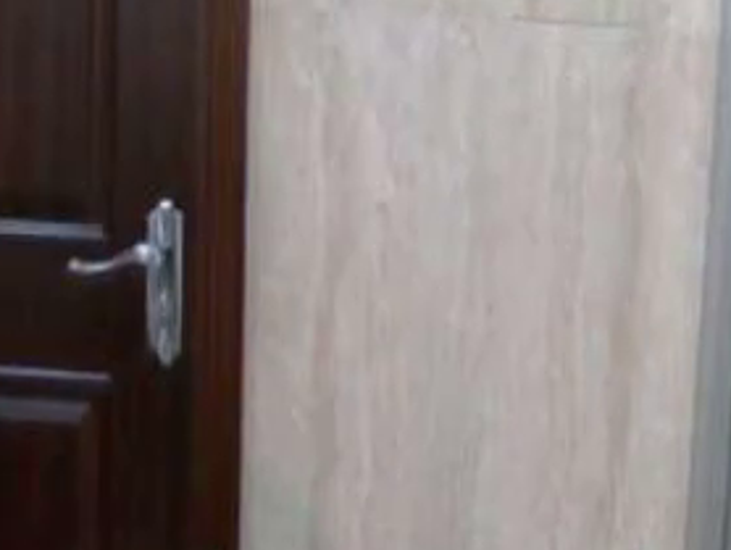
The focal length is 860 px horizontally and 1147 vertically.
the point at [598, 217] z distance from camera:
91.5 centimeters
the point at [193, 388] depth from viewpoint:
94.3 centimeters
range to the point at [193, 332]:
93.9 centimeters
